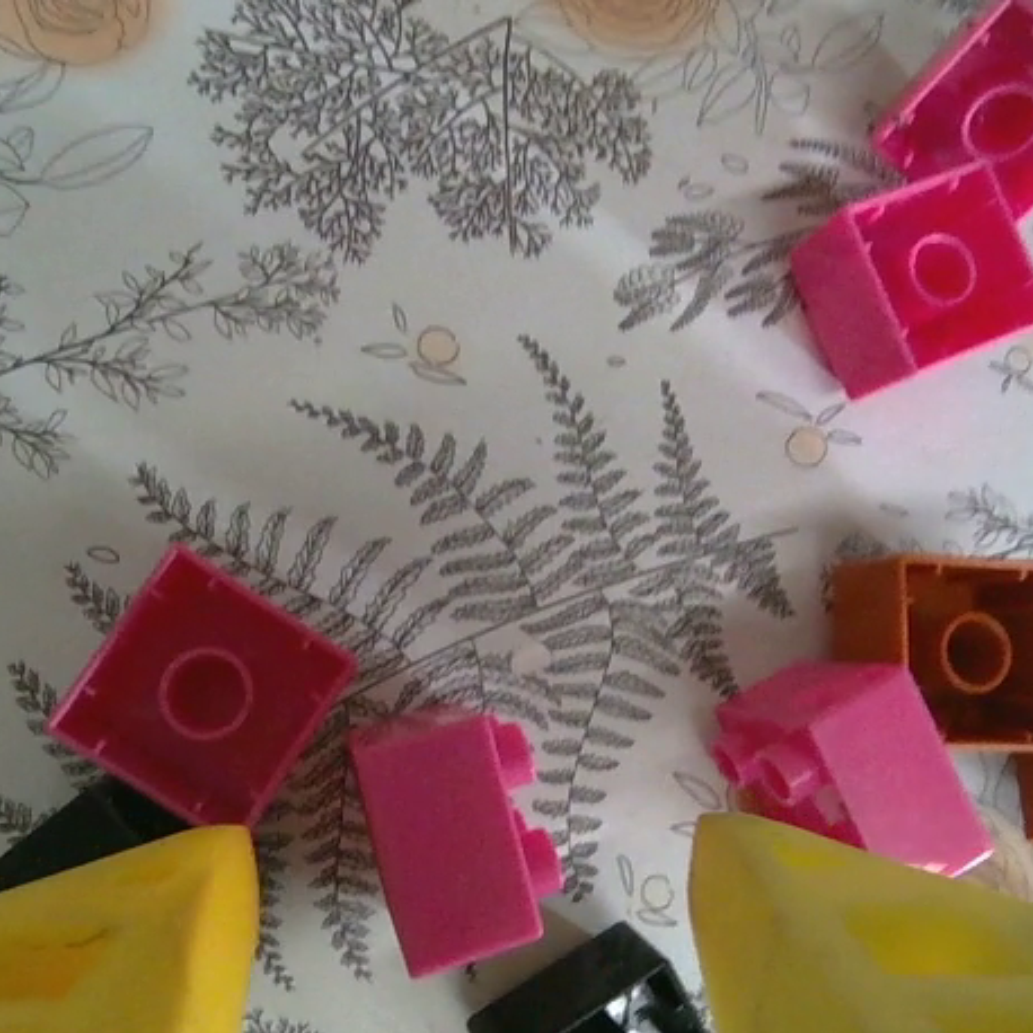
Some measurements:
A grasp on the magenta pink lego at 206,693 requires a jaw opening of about 31mm.
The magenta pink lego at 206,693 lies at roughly 126mm from the camera.
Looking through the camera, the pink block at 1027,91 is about 154mm away.
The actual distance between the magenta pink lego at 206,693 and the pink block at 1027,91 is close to 173mm.
